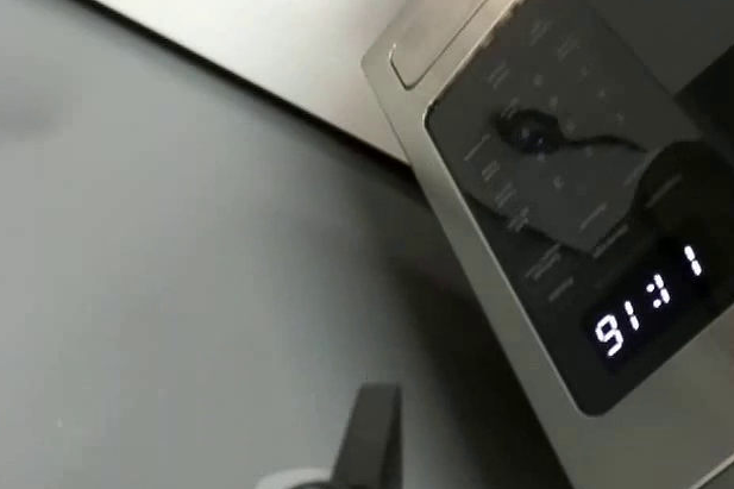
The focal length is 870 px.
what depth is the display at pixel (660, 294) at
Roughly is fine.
approximately 28 cm
